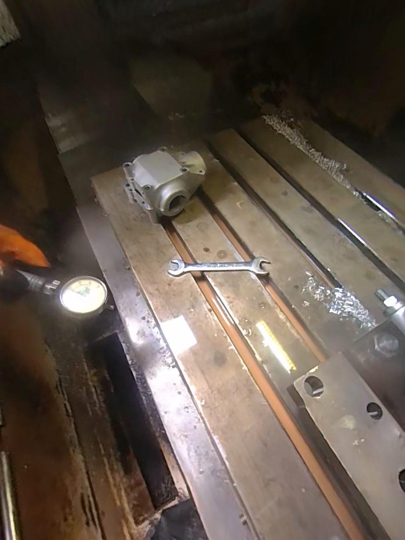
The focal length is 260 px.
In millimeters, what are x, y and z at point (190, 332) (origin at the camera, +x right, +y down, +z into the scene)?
(-18, 99, 430)

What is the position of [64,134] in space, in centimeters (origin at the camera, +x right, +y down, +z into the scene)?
(-43.7, -43.7, 87.1)

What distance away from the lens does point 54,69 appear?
1148mm

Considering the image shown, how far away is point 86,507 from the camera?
2.321 feet

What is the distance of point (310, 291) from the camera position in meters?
0.444

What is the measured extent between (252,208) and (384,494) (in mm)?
469

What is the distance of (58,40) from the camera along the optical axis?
1159 millimetres

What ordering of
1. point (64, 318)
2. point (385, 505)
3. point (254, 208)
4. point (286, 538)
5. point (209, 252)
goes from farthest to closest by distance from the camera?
point (64, 318) > point (254, 208) > point (209, 252) > point (286, 538) > point (385, 505)

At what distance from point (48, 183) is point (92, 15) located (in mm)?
812

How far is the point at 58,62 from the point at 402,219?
1436 millimetres

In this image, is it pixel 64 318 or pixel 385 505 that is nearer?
pixel 385 505

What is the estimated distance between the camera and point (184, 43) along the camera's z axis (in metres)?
1.354

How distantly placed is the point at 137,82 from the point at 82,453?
1.379 metres

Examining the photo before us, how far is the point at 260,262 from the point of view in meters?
0.479

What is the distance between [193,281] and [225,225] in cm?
14.4

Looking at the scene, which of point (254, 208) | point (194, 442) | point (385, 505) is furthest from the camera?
point (254, 208)

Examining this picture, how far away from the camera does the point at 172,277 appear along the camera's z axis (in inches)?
18.90

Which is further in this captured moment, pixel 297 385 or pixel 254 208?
pixel 254 208

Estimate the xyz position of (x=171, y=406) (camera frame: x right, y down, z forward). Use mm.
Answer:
(-49, 225, 445)

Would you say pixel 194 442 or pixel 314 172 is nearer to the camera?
pixel 194 442

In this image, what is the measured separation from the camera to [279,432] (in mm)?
352

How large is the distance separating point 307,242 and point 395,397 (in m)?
0.314

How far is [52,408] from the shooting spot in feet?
2.607
